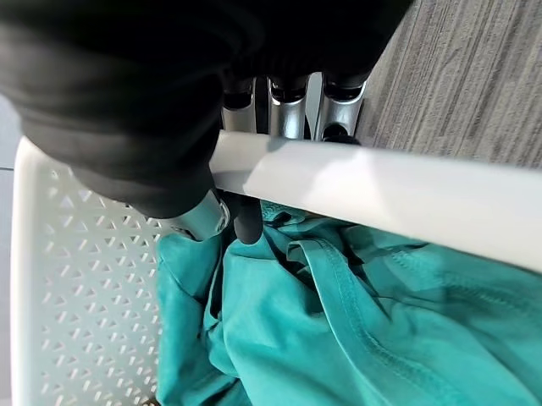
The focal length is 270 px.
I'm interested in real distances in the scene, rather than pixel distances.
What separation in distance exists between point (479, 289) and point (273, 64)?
0.147 meters

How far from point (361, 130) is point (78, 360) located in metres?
0.854

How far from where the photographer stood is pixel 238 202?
0.105m

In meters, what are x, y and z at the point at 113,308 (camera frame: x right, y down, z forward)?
(-0.108, 0.069, 0.201)

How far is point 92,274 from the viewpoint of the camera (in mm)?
178

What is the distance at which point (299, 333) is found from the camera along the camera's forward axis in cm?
14.2

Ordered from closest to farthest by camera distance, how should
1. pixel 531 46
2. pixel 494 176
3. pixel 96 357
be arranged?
pixel 494 176, pixel 96 357, pixel 531 46

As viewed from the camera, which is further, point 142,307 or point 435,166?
point 142,307

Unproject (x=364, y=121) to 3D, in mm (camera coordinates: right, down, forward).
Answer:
(325, -291, 821)

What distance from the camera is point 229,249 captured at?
0.538ft

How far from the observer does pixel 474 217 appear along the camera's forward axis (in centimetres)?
7.4

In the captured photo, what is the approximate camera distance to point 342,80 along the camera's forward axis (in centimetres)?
9.5

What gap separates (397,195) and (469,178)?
0.060 feet

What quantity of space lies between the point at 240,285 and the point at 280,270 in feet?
0.090

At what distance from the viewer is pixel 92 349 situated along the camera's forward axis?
0.616 feet

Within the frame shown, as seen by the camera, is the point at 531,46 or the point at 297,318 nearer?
the point at 297,318

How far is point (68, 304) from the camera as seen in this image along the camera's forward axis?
174mm
